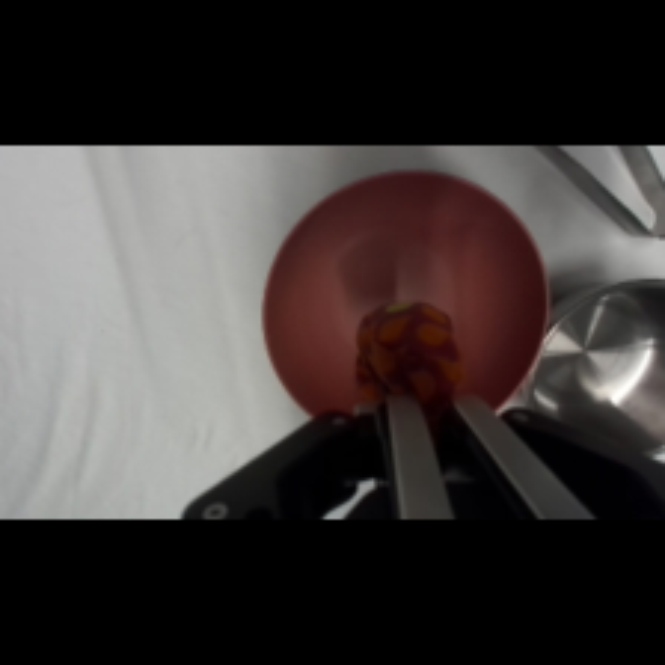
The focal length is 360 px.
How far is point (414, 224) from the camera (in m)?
0.253
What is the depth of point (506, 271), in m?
0.239
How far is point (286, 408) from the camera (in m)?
0.304
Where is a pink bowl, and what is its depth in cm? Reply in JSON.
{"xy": [440, 241], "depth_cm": 25.7}
